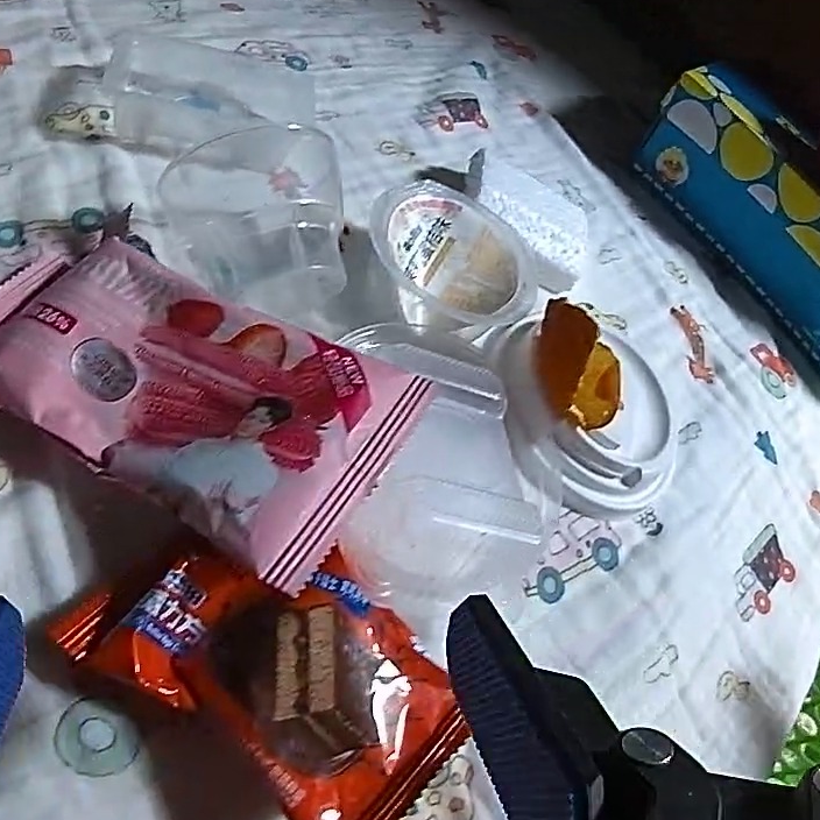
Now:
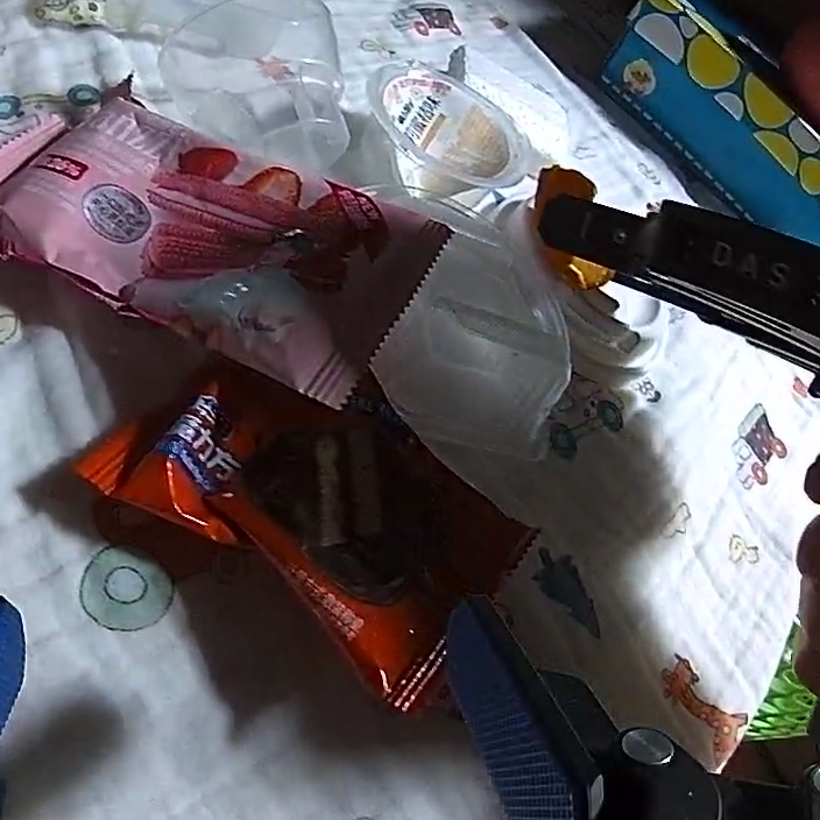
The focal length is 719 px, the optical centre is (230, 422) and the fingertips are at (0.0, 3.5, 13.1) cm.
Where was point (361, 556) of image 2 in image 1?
[310, 730]
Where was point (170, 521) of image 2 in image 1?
[135, 688]
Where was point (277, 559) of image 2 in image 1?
[231, 731]
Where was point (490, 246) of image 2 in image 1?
[482, 397]
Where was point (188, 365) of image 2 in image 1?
[162, 534]
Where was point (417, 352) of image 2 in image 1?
[391, 520]
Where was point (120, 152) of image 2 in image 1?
[109, 302]
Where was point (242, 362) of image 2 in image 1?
[210, 541]
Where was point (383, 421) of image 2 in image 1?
[345, 599]
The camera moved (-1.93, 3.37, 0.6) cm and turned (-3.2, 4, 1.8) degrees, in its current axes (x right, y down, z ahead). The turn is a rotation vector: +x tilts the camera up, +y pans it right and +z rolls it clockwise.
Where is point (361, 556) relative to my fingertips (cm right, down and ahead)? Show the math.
In image 1: (310, 730)
Lens distortion: too large to triangulate
Depth by eye ≈ 15.7 cm
Right of the camera = (x − centre x) × depth ÷ focal length = (361 − 230) × 15.7 ÷ 719 = 2.9 cm
Down from the camera = (y − centre y) × depth ÷ focal length = (556 − 422) × 15.7 ÷ 719 = 2.9 cm
Offset = (right, down, depth) − fingertips = (2.9, 2.9, 15.7) − (0.0, 3.5, 13.1) = (2.9, -0.6, 2.6) cm
Between the fingers? no
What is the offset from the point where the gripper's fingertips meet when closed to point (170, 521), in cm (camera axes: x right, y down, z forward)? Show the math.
In image 1: (135, 688)
Lens distortion: too large to triangulate
Depth by eye ≈ 16.0 cm
Right of the camera = (x − centre x) × depth ÷ focal length = (170 − 230) × 16.0 ÷ 719 = -1.3 cm
Down from the camera = (y − centre y) × depth ÷ focal length = (521 − 422) × 16.0 ÷ 719 = 2.2 cm
Offset = (right, down, depth) − fingertips = (-1.3, 2.2, 16.0) − (0.0, 3.5, 13.1) = (-1.3, -1.3, 2.9) cm
Between the fingers? no
